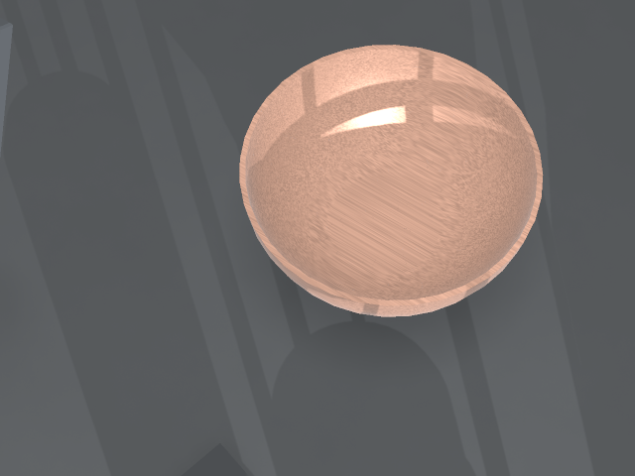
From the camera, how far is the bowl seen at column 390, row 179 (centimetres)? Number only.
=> 64
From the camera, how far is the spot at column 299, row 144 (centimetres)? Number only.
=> 62
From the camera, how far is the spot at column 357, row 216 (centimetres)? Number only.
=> 63
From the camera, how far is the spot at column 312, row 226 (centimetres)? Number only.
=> 62
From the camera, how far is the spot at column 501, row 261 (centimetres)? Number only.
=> 54
